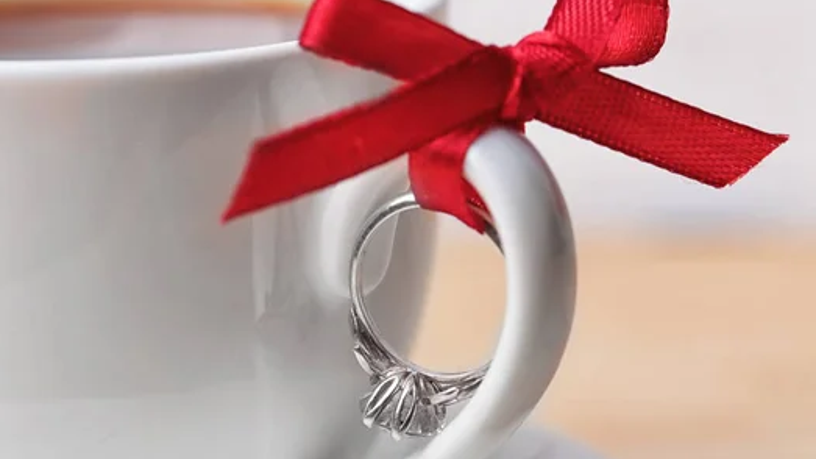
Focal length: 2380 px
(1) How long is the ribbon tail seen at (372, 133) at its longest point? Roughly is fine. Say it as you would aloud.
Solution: Four centimetres.
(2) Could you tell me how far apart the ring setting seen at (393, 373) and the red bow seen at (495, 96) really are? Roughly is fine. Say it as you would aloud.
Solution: Four centimetres.
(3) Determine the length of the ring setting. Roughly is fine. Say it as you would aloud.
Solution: Three centimetres.
